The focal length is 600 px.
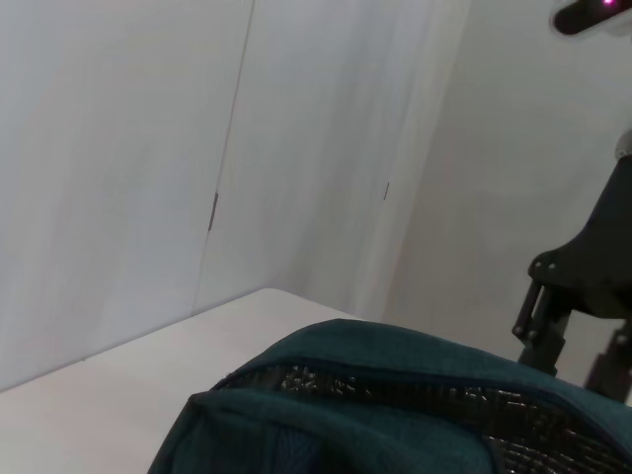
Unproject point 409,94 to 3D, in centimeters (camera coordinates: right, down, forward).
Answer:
(17.4, -25.4, 105.5)

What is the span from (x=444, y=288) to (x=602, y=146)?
1.377ft

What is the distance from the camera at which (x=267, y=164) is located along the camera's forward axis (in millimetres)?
680

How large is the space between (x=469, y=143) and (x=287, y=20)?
2.407 ft

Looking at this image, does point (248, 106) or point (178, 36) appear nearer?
point (178, 36)

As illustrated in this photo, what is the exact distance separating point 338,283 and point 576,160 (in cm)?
55.0

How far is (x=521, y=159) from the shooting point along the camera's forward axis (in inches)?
48.40

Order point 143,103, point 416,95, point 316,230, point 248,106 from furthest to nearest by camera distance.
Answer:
1. point 416,95
2. point 316,230
3. point 248,106
4. point 143,103

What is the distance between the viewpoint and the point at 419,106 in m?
1.13

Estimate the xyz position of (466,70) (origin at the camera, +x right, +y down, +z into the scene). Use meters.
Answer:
(0.323, -0.349, 1.250)

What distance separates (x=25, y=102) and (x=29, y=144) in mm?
28

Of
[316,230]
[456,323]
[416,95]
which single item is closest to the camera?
[316,230]

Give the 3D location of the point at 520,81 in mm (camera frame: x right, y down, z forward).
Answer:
(421, -317, 1213)

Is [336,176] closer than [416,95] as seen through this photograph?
Yes

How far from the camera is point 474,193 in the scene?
50.02 inches

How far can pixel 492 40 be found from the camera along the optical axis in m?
1.23

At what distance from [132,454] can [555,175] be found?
104.9 cm

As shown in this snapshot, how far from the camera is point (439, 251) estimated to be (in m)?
1.31

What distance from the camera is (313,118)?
2.461ft

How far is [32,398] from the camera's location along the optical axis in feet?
1.42

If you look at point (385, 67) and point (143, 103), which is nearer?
point (143, 103)

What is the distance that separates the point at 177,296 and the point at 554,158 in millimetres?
892

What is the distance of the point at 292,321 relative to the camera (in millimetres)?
716
